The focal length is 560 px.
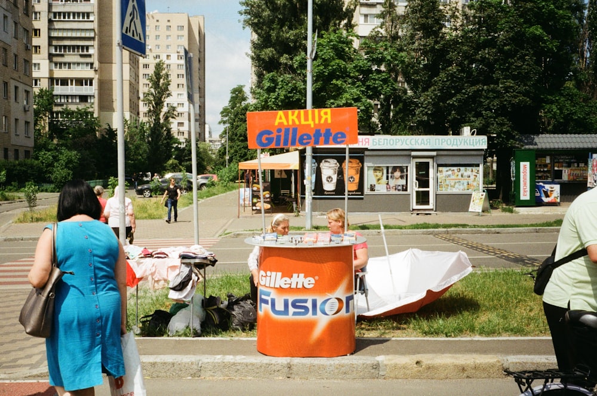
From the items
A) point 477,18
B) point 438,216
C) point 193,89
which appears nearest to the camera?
point 193,89

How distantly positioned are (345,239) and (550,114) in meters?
29.6

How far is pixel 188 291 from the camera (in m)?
5.88

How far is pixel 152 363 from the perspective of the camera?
518cm

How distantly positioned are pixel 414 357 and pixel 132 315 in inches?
146

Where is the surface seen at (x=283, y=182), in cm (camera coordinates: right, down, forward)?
(-89, -95, 3425)

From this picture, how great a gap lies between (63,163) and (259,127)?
51.6 meters

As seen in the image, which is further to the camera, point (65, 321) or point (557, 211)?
point (557, 211)

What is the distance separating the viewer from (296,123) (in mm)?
6680

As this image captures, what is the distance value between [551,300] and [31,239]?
58.2 feet

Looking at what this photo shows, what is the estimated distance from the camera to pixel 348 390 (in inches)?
189

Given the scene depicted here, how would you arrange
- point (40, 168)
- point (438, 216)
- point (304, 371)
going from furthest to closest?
point (40, 168), point (438, 216), point (304, 371)

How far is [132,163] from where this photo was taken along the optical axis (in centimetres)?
7412

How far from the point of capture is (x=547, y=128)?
36.0 m

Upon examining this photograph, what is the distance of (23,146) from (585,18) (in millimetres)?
54269

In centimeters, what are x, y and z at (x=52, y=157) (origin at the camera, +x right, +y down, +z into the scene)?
(-2430, -395, 5538)

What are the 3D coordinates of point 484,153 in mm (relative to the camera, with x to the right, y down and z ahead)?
(8150, -1962, 24594)

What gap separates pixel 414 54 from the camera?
32.9 meters

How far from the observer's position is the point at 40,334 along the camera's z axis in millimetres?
3098

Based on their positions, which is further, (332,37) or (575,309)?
(332,37)

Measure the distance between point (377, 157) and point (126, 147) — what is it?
6018 cm

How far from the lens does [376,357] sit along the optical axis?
5.22 m

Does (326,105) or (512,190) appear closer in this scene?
(512,190)
